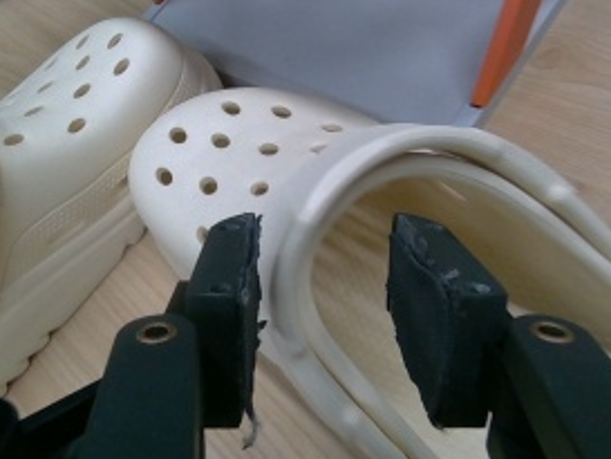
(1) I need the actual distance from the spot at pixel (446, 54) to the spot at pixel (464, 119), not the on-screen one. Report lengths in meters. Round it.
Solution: 0.04 m or so.
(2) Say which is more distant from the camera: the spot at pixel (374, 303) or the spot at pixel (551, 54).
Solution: That would be the spot at pixel (551, 54).
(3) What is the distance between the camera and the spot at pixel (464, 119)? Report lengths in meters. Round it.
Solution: It's roughly 0.22 m from the lens.
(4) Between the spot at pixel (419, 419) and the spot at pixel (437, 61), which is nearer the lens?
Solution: That's the spot at pixel (419, 419).
